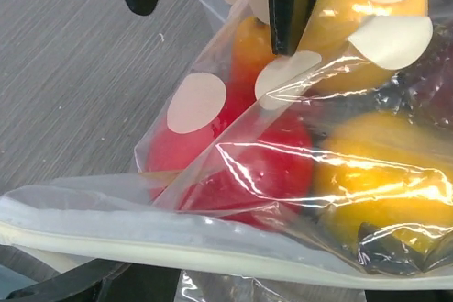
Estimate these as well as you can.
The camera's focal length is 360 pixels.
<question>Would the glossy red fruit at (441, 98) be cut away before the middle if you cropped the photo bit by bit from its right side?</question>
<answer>yes</answer>
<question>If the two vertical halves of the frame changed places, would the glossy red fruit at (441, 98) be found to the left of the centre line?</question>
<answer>yes</answer>
